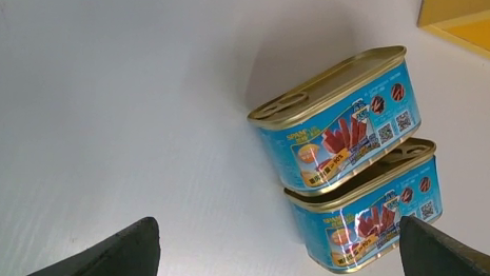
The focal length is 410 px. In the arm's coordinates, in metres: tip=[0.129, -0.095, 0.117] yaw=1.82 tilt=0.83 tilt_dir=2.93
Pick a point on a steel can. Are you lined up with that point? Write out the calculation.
Steel can: pixel (331, 125)
Spot straight below the gripper: (199, 183)
Error right in the image ≈ 0.060 m
Error up in the image ≈ 0.034 m
Image right, in the arm's axes = (cos(yaw), sin(yaw)) = (cos(1.82), sin(1.82)) = (-0.247, 0.969)
Image up, in the arm's axes = (-sin(yaw), cos(yaw)) = (-0.969, -0.247)
Move = error right × image right + error up × image up = 0.060 × (-0.247, 0.969) + 0.034 × (-0.969, -0.247) = (-0.048, 0.050) m
Goal = tip + move = (0.129, -0.095) + (-0.048, 0.050) = (0.081, -0.045) m
Distance to move = √((-0.048)² + 0.050²) = 0.069 m
Lined up (within 0.02 m)? 0.069 ≥ 0.02, so no
